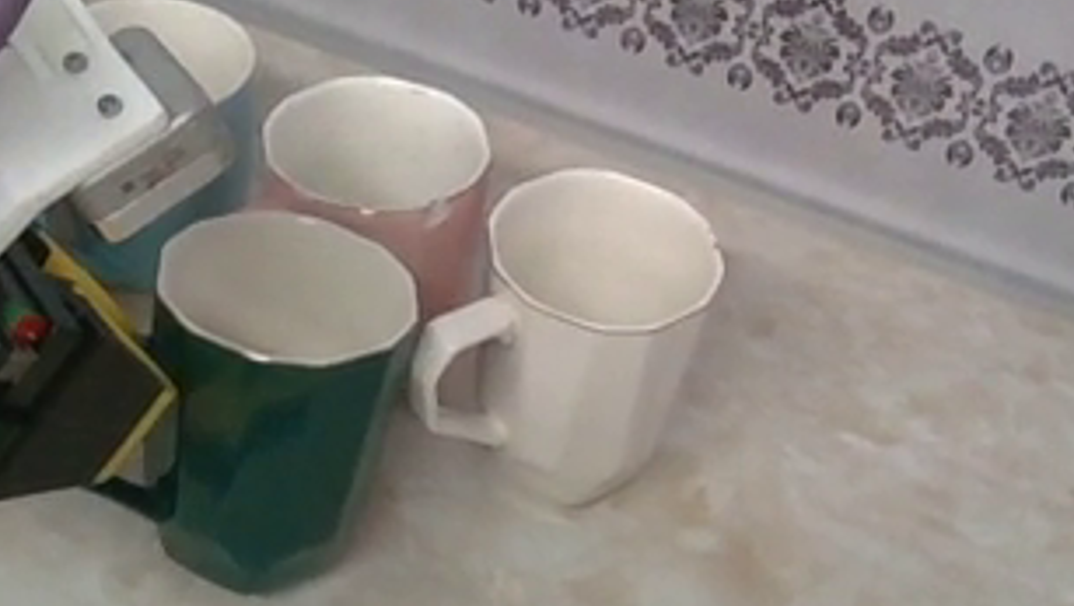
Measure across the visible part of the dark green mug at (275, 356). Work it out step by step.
True span ≈ 12.6 cm
Edge pixels: (230, 585), (303, 217)
Span in pixels = √((303 − 230)² + (585 − 217)²) = 375 px
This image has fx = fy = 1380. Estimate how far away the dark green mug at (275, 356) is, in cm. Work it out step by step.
Distance = focal length × true span / span in pixels = 1380 × 12.6 / 375 = 46.4 cm
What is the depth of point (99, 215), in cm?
35.8
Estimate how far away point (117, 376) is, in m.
0.37
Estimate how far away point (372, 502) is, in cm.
52.2
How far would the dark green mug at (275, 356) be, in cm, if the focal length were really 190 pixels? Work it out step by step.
Distance = focal length × true span / span in pixels = 190 × 12.6 / 375 = 6.4 cm
